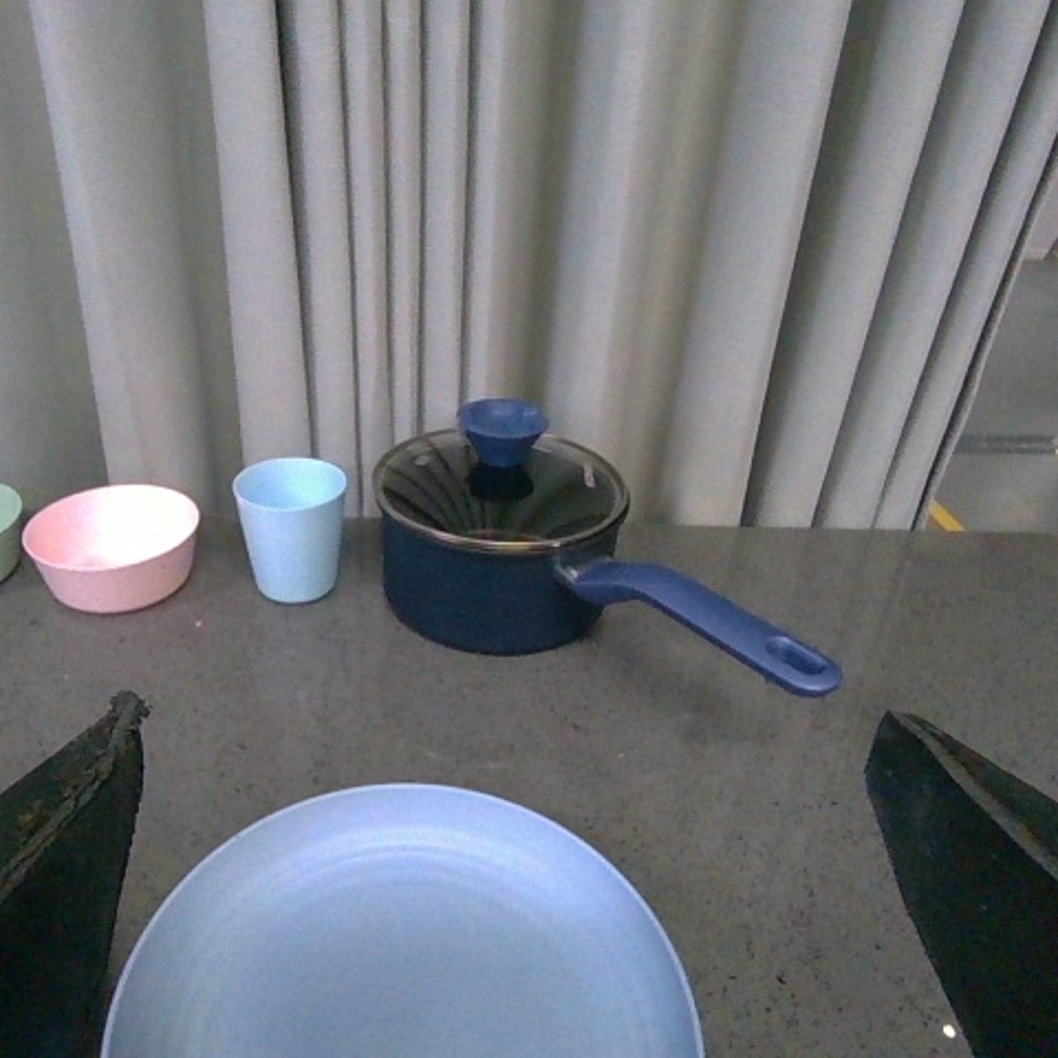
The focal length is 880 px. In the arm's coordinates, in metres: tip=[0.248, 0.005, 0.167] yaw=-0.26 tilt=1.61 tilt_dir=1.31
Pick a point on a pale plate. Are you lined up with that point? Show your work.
Pale plate: pixel (378, 920)
Spot straight below the gripper: below the picture
Error right in the picture ≈ -0.034 m
Error up in the picture ≈ 0.192 m
Picture right, in the arm's axes = (cos(yaw), sin(yaw)) = (cos(-0.26), sin(-0.26)) = (0.966, -0.257)
Picture up, in the arm's axes = (-sin(yaw), cos(yaw)) = (0.257, 0.966)
Move = error right × picture right + error up × picture up = -0.034 × (0.966, -0.257) + 0.192 × (0.257, 0.966) = (0.017, 0.194) m
Goal = tip + move = (0.248, 0.005) + (0.017, 0.194) = (0.265, 0.199) m
Distance to move = √(0.017² + 0.194²) = 0.195 m
Lined up (within 0.02 m)? 0.195 ≥ 0.02, so no
